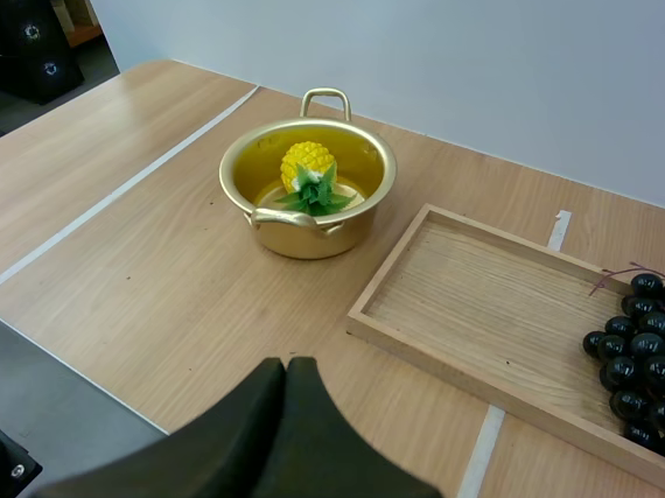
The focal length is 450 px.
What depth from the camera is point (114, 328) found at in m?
0.390

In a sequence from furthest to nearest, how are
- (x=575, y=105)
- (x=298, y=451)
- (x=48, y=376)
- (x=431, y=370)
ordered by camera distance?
(x=48, y=376), (x=575, y=105), (x=431, y=370), (x=298, y=451)

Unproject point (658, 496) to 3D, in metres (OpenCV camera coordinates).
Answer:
(0.217, 0.165, 0.293)

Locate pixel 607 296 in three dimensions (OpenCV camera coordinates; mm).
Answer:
(243, 42, 393)

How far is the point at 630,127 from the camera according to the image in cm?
45.1

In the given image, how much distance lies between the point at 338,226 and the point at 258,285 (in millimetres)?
96

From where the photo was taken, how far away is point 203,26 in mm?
657

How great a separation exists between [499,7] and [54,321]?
0.510 m

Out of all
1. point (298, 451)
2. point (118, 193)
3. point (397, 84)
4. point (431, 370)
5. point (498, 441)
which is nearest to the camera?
point (298, 451)

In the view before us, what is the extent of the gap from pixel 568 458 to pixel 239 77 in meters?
0.636

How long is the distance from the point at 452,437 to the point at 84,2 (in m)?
2.647

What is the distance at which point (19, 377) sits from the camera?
46.48 inches

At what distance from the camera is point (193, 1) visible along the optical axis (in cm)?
63.6

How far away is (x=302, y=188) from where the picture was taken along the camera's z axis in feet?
1.460

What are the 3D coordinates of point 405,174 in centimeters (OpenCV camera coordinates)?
(8.5, -8.7, 53.0)

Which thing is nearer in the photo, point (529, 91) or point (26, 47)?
point (529, 91)

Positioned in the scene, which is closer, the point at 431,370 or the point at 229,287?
the point at 431,370

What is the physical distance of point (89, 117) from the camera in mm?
626

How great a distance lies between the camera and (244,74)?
2.226ft

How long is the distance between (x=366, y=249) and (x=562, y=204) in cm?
22.7

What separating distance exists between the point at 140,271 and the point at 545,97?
45.0cm

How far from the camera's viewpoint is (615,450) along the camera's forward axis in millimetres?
295
